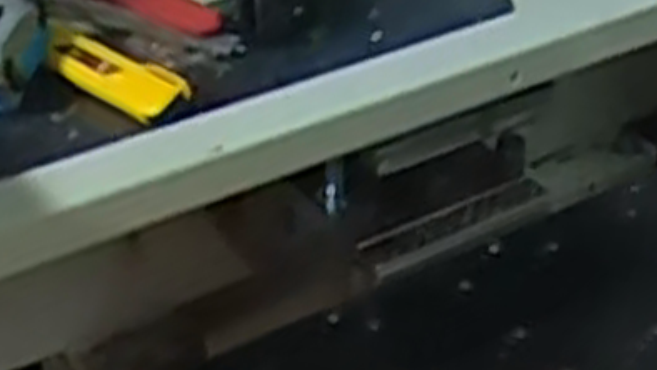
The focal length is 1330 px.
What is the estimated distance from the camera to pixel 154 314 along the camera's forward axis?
3.676 ft

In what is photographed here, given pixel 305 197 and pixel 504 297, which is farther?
pixel 305 197

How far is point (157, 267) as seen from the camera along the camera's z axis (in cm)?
108.8

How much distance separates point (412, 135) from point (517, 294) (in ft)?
0.405

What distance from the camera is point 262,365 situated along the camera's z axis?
2.567ft

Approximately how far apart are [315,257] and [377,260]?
108mm

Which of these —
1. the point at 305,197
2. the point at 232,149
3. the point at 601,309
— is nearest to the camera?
the point at 232,149

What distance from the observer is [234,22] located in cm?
83.6

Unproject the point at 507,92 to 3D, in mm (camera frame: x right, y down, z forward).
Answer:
(113, -58, 834)

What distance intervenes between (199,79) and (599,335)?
29.0 centimetres

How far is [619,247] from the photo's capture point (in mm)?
870

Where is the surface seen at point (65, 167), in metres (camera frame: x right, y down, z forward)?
(-0.139, -0.009, 0.719)

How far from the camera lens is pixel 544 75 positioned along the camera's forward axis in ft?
2.780

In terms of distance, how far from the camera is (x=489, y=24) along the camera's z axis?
85.4 centimetres

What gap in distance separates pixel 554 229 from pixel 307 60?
0.209 meters

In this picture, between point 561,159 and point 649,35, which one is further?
point 561,159

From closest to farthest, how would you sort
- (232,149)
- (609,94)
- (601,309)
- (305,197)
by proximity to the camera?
(232,149) → (601,309) → (305,197) → (609,94)

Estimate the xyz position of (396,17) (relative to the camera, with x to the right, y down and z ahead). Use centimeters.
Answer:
(4.3, -10.6, 84.2)

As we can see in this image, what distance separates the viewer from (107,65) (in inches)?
30.88

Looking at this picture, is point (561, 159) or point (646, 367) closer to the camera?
point (646, 367)

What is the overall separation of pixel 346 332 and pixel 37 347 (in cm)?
37.6

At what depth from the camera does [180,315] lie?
1.168 m

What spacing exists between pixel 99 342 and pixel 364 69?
1.395ft
